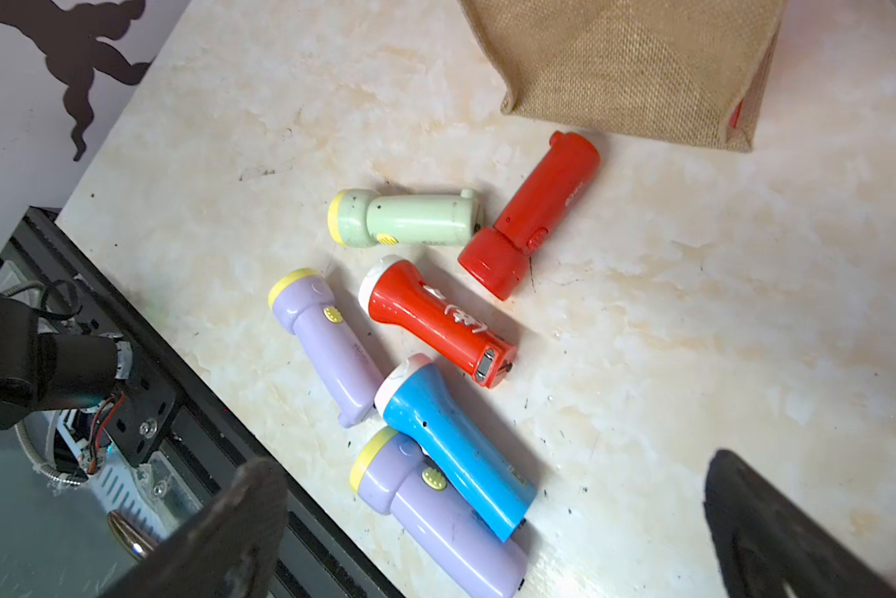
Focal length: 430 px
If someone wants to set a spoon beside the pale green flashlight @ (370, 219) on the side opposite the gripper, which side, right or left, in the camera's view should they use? left
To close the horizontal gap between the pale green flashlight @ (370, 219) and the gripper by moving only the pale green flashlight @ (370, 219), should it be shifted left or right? right
